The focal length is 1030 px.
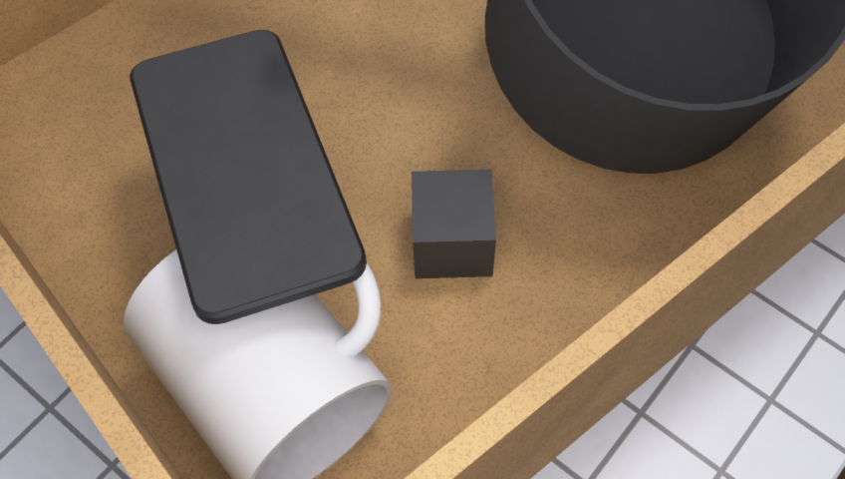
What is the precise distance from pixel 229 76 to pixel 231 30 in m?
0.139

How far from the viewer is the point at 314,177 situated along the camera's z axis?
46.3cm

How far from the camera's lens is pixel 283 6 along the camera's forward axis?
63.6 cm

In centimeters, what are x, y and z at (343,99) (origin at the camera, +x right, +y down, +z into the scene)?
(-4.7, -8.2, 60.2)

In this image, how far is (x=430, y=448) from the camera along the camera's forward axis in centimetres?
50.3

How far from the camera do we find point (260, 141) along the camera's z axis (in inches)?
18.73

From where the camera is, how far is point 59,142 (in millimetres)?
592

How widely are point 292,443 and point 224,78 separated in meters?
0.181

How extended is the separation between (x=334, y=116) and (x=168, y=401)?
0.620 ft

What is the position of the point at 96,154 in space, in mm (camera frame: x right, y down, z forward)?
(-187, -49, 588)

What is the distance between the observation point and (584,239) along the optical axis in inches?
21.88

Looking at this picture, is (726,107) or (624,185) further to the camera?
(624,185)

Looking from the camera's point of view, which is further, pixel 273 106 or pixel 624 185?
pixel 624 185

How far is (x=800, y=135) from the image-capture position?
584 millimetres

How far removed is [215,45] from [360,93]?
0.375 feet

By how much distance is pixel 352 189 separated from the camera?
0.573 meters

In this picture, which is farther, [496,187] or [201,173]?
[496,187]

